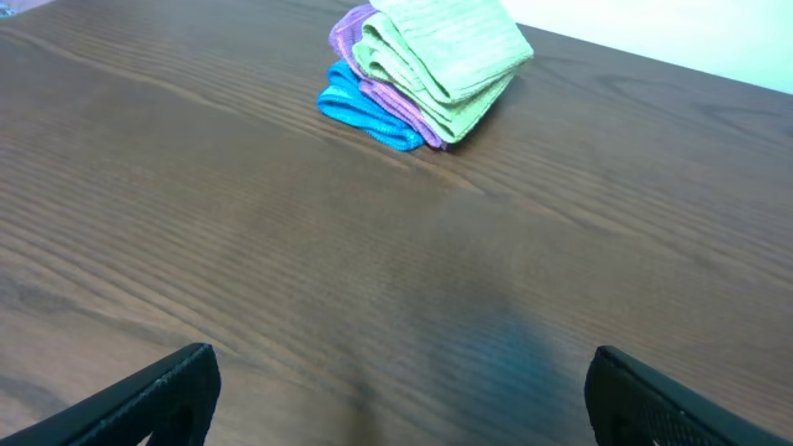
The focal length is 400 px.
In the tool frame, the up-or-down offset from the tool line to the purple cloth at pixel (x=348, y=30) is 71 mm up.
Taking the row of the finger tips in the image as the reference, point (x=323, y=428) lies below it.
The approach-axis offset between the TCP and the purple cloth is 277 mm.
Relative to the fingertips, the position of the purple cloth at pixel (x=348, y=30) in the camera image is higher.
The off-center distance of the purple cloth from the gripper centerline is 39 mm to the left.
